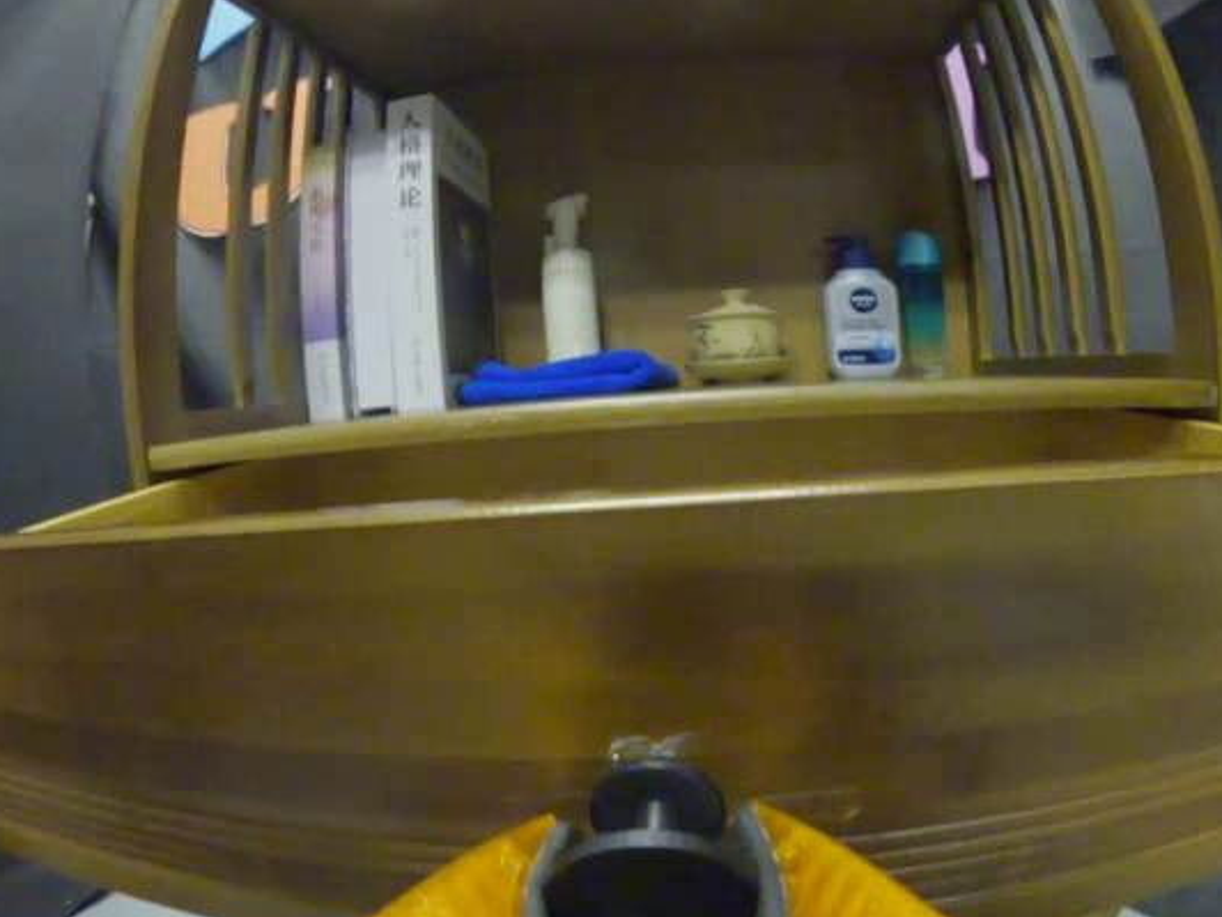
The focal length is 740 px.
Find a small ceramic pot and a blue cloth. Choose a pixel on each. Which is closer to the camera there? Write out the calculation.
Small ceramic pot: pixel (733, 334), depth ≈ 55.1 cm
Blue cloth: pixel (602, 373), depth ≈ 48.7 cm
Depths: 48.7 < 55.1
Answer: blue cloth
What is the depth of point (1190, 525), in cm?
12.6
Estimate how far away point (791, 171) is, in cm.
58.5
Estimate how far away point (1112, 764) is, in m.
0.140
